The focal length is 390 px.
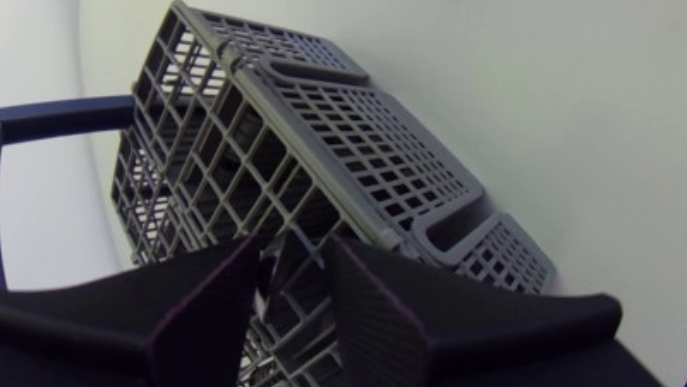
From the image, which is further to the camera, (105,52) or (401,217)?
(105,52)

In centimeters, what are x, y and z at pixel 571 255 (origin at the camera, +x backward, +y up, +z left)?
(-18.2, -3.6, -12.2)

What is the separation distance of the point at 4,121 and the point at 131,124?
0.076m

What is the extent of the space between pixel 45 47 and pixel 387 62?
714 mm

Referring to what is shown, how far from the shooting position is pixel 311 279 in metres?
0.132

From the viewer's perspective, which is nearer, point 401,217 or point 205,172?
point 401,217

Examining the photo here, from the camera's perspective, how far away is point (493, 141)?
0.200 meters

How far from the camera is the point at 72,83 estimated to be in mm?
588

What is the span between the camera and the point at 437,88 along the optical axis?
0.703 ft

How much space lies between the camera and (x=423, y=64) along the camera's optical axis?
0.216m

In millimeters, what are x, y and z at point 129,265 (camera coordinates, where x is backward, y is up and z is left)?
(-519, -117, 317)

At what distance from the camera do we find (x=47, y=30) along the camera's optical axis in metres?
0.565

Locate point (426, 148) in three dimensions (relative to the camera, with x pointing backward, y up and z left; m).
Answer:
(-0.197, 0.022, -0.043)

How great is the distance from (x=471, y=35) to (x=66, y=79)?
2.356 feet

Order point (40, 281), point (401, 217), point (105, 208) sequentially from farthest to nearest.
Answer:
1. point (105, 208)
2. point (40, 281)
3. point (401, 217)

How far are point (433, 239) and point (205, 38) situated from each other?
0.399 feet

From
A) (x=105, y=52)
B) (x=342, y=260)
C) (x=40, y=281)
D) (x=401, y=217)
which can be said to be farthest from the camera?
(x=105, y=52)

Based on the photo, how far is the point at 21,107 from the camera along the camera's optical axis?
0.442 feet

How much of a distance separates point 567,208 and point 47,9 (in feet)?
3.003

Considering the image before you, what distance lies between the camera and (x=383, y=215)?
0.406 feet

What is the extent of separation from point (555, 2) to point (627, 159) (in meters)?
0.087

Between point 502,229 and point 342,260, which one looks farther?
point 502,229

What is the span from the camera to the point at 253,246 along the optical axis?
0.106m
